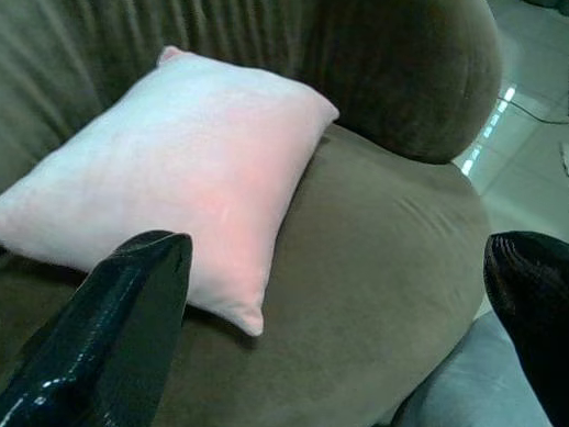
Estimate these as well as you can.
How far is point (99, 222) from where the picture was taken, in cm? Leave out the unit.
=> 37.9
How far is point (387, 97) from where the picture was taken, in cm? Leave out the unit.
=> 68.8
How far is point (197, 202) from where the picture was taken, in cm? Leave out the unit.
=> 39.4
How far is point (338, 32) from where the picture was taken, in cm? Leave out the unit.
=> 68.5
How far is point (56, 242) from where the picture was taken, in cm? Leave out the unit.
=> 39.3
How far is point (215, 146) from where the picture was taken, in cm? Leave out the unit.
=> 44.8
